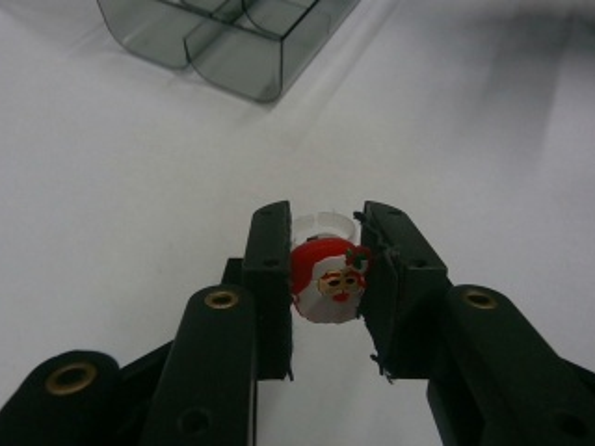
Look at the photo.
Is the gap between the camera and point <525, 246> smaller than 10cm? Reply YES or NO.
NO.
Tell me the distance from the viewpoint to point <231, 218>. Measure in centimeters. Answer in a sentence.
The depth is 19.2cm.
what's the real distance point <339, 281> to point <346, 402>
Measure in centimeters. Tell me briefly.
Roughly 9.0cm.
